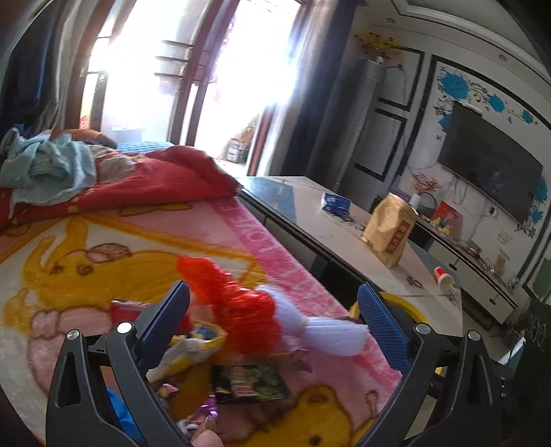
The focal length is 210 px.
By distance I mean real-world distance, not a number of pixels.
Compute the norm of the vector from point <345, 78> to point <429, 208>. Approximately 1.63 m.
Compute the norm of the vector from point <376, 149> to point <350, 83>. Approximately 0.80 m.
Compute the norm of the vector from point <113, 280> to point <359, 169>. Approximately 2.54 m.
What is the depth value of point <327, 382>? I'd estimate 0.19 m.
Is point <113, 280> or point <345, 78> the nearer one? I'd say point <113, 280>.
